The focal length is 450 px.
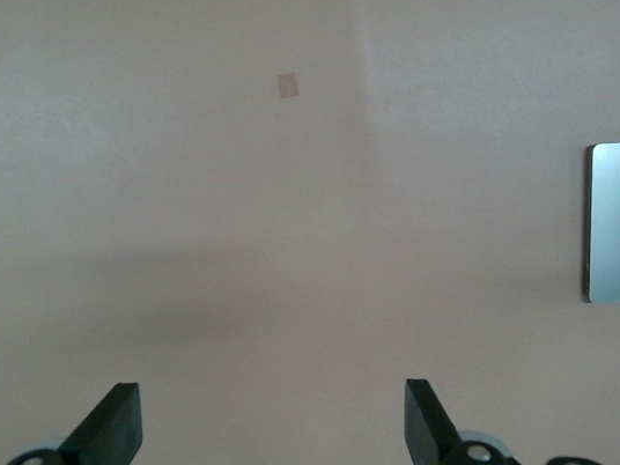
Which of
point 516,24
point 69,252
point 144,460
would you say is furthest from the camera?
point 144,460

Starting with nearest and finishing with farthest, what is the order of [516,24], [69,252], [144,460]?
[516,24] < [69,252] < [144,460]

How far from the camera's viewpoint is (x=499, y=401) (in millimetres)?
631

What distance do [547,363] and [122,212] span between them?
615mm

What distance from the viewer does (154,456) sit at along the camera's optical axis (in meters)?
0.65

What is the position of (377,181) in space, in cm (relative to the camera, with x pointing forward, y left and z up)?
(58.5, -8.8, 6.7)

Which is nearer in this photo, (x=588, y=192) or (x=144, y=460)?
(x=588, y=192)

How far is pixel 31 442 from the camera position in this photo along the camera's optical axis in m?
0.65

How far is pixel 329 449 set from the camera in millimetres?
646

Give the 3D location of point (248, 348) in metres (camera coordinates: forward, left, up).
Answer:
(0.623, 0.086, -0.161)

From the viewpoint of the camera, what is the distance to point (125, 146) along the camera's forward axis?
0.58 meters

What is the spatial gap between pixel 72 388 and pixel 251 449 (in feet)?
0.89

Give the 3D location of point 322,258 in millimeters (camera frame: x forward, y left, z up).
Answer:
(602, -16, -35)

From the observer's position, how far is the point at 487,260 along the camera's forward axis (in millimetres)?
600

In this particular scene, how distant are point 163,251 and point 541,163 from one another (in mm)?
511

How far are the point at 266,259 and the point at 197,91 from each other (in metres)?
0.24

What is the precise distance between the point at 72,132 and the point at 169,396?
38.6cm

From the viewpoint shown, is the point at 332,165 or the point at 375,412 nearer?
the point at 332,165

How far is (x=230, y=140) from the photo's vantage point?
0.58 m

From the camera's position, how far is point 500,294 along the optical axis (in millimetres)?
607

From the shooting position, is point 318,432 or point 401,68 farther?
point 318,432

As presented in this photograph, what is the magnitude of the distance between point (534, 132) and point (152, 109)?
19.46 inches

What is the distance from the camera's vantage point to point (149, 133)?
0.58 metres
